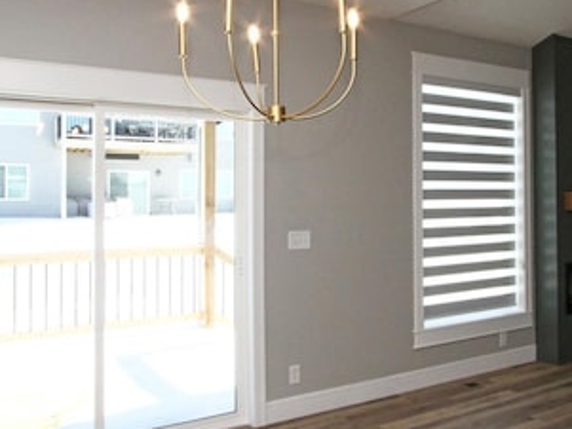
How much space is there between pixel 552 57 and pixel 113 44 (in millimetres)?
3600

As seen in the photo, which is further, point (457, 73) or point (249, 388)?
point (457, 73)

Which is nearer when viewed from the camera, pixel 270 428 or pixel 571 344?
pixel 270 428

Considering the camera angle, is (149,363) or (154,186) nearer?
(154,186)

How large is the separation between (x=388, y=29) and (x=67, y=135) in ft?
7.74

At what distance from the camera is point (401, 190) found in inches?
178

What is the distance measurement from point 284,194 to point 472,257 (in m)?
1.87

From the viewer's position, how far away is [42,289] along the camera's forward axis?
16.5ft

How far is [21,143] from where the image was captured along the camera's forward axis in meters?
3.99

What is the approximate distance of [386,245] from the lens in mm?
4450

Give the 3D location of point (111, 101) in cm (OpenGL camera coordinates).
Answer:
(-97, 64, -360)

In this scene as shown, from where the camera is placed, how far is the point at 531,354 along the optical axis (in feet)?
16.8

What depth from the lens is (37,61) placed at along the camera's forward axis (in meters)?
3.43

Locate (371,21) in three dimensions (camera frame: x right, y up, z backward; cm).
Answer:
(65, 142, -439)

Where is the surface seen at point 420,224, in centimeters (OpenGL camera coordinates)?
(108, -8, -462)

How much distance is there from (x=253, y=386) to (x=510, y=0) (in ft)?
10.9

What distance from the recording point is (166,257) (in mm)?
5242

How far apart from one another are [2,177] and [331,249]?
6.99 ft

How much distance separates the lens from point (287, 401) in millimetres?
4028

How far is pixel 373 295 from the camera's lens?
4.38 metres

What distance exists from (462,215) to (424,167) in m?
0.56
